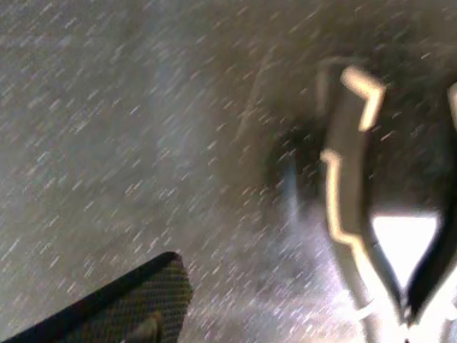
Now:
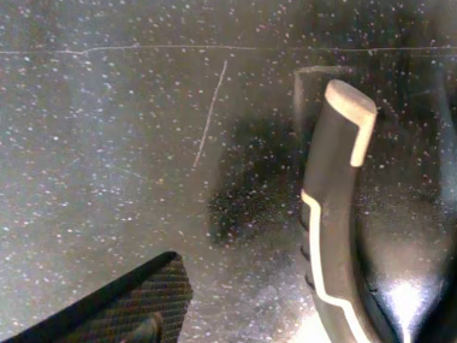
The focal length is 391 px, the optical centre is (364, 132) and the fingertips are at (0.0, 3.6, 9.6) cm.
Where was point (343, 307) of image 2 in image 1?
[352, 244]
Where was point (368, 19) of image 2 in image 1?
[376, 22]
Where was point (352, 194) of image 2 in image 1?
[363, 156]
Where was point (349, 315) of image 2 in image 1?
[357, 251]
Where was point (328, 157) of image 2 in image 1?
[344, 123]
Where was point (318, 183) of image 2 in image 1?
[335, 144]
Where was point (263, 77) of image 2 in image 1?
[295, 65]
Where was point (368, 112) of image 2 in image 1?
[375, 89]
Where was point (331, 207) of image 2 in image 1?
[346, 162]
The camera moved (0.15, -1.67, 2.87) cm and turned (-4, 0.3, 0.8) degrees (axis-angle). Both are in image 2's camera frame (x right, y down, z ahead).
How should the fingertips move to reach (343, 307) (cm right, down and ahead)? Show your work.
Same point in image 1: (352, 244)
Lens distortion: small
Without the rotation = (352, 244) rotated by (4, -0.3, -0.8) degrees = (352, 215)
Disparity in y = 215 − 307 = -92 px
Pixels from centre = 215 − 132 = 83 px
Depth = (focal length × move down − pixels from centre × move ahead) ÷ disparity = (391 × (-1.67) − 83 × 2.87) ÷ (-92) = (-652.97 − 238.21) ÷ (-92) = -891.18 ÷ (-92) = 9.7 cm
Right of the camera = (x − centre x) × depth ÷ focal length = (343 − 364) × 9.7 ÷ 391 = -0.5 cm
Down from the camera = (y − centre y) × depth ÷ focal length = (307 − 132) × 9.7 ÷ 391 = 4.3 cm
Offset = (right, down, depth) − fingertips = (-0.5, 4.3, 9.7) − (0.0, 3.6, 9.6) = (-0.5, 0.7, 0.1) cm
Between the fingers? yes
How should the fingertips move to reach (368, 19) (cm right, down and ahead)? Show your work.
Same point in image 1: (376, 22)
Lens distortion: small
Without the rotation = (376, 22) rotated by (4, -0.3, -0.8) degrees = (372, -8)
Disparity in y = -8 − 19 = -27 px
Pixels from centre = -8 − 132 = -140 px
Depth = (focal length × move down − pixels from centre × move ahead) ÷ disparity = (391 × (-1.67) − (-140) × 2.87) ÷ (-27) = (-652.97 − (-401.8)) ÷ (-27) = -251.17 ÷ (-27) = 9.3 cm
Right of the camera = (x − centre x) × depth ÷ focal length = (368 − 364) × 9.3 ÷ 391 = 0.1 cm
Down from the camera = (y − centre y) × depth ÷ focal length = (19 − 132) × 9.3 ÷ 391 = -2.7 cm
Offset = (right, down, depth) − fingertips = (0.1, -2.7, 9.3) − (0.0, 3.6, 9.6) = (0.1, -6.3, -0.3) cm
Between the fingers? no
